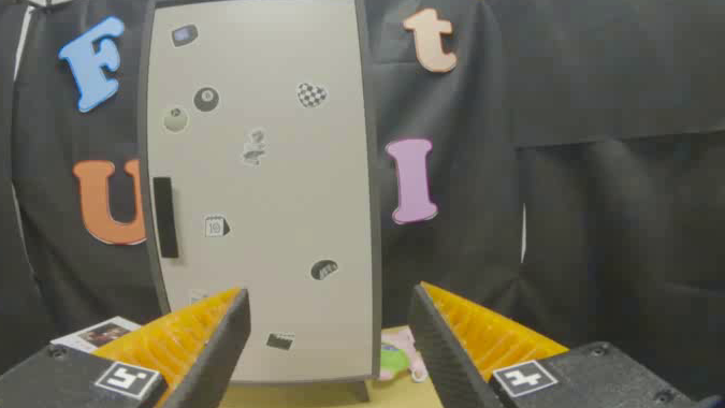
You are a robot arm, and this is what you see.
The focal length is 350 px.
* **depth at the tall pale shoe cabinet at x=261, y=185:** 52.2cm.
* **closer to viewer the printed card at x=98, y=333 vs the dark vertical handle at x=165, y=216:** The dark vertical handle.
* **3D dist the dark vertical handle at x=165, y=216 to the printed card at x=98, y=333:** 57.4cm.
